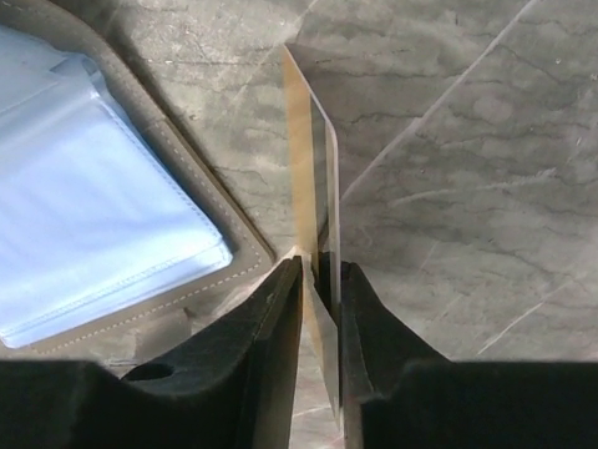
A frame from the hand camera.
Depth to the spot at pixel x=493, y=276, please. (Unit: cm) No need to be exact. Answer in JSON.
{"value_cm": 17}
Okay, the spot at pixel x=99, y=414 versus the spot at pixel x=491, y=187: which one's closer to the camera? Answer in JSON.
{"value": "spot at pixel x=99, y=414"}
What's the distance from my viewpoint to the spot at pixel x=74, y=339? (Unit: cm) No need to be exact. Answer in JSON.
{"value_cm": 20}
